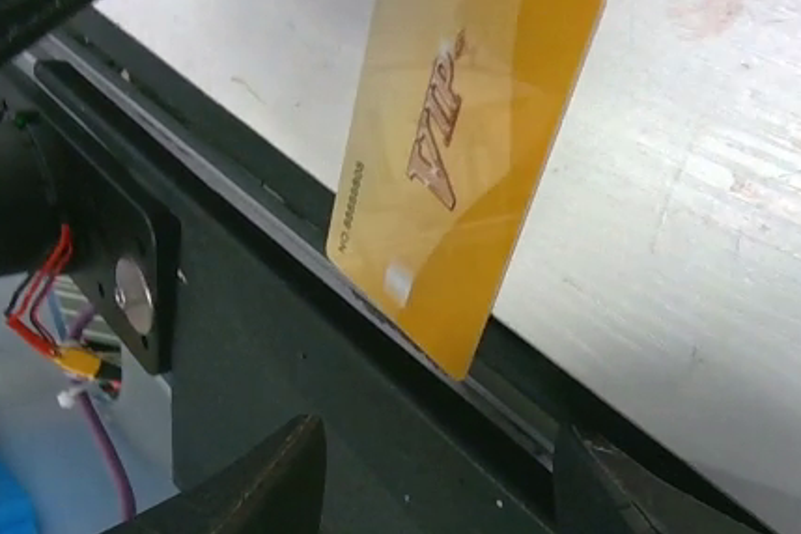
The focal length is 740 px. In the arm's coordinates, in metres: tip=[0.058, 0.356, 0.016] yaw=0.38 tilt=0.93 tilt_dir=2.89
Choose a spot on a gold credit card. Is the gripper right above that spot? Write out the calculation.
Gold credit card: pixel (484, 25)
Spot straight below the gripper: (499, 407)
Error right in the picture ≈ -0.005 m
Error up in the picture ≈ 0.077 m
Picture right, in the arm's axes = (cos(yaw), sin(yaw)) = (cos(0.38), sin(0.38)) = (0.929, 0.371)
Picture up, in the arm's axes = (-sin(yaw), cos(yaw)) = (-0.371, 0.929)
Move = error right × picture right + error up × picture up = -0.005 × (0.929, 0.371) + 0.077 × (-0.371, 0.929) = (-0.033, 0.070) m
Target = tip + move = (0.058, 0.356) + (-0.033, 0.070) = (0.025, 0.426) m
Distance to move = √((-0.033)² + 0.070²) = 0.077 m
Lined up (within 0.02 m)? 0.077 ≥ 0.02, so no
